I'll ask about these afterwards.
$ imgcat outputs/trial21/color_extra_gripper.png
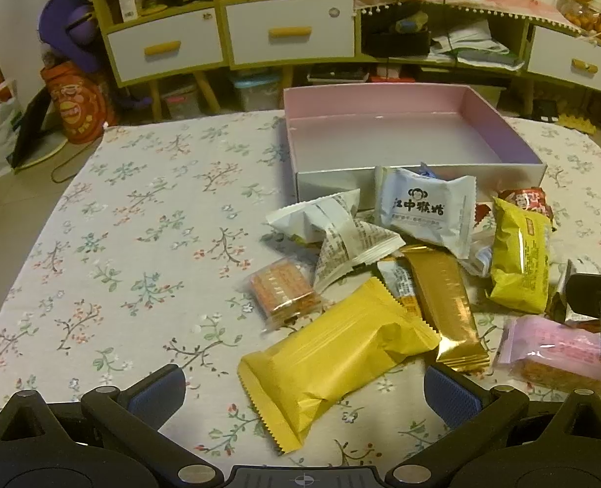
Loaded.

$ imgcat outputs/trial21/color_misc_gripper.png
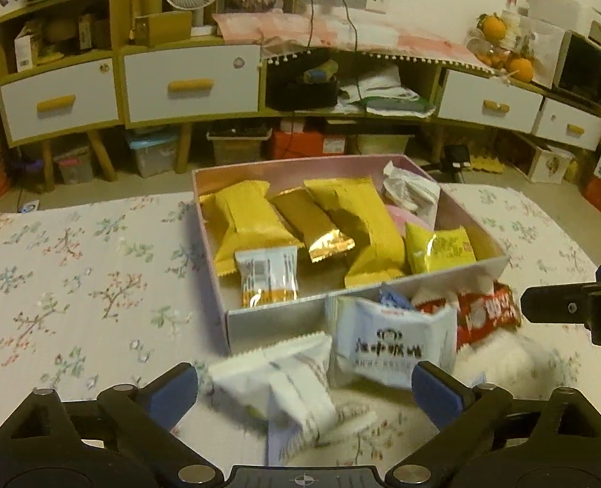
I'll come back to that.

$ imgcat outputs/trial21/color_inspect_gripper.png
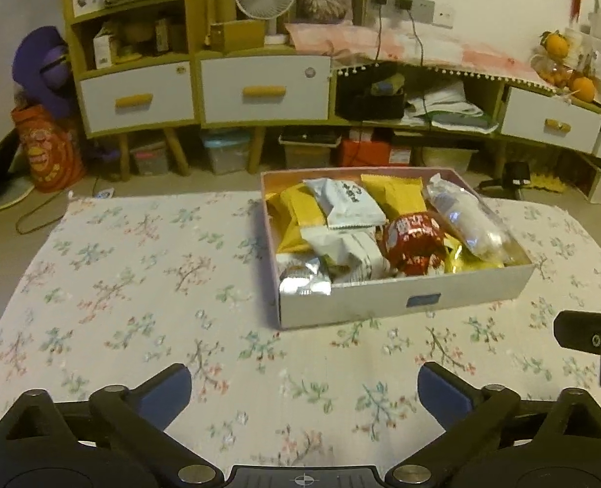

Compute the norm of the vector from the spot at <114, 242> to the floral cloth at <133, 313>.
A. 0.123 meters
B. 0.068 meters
A.
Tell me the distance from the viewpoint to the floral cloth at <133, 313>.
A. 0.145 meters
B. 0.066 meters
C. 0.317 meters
C.
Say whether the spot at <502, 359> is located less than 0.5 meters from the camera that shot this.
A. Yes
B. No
A.
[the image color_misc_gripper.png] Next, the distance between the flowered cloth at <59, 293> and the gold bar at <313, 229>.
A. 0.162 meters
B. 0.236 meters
B.
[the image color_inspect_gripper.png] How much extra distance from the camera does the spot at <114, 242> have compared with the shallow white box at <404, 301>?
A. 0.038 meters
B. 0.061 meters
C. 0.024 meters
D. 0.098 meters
D.
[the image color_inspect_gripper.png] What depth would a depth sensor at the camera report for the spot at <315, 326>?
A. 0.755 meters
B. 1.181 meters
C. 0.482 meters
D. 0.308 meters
D.
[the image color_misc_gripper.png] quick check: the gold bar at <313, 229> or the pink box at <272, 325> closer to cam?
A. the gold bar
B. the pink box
B.
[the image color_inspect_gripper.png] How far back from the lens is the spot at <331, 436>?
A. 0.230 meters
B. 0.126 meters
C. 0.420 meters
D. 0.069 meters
A.
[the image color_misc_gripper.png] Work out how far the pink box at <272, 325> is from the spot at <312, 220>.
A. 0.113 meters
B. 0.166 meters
A.
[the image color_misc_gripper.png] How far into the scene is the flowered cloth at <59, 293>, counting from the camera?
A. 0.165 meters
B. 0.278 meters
B.
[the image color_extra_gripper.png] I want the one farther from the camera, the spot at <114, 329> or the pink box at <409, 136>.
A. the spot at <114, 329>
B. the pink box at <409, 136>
B.
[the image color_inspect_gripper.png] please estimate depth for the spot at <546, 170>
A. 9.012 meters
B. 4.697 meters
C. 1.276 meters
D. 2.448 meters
C.
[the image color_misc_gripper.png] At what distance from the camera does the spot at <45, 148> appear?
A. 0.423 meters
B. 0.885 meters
B.
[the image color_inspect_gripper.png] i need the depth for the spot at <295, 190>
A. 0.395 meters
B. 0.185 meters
A.
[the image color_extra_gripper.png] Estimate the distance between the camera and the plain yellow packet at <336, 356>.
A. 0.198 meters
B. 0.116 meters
A.
